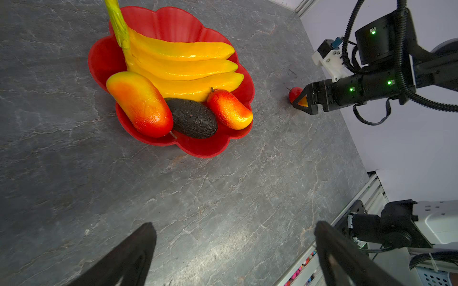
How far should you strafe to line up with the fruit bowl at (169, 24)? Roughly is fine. Best guess: 4 inches to the left.
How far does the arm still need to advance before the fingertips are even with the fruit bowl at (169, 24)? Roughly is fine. Looks like 11 inches.
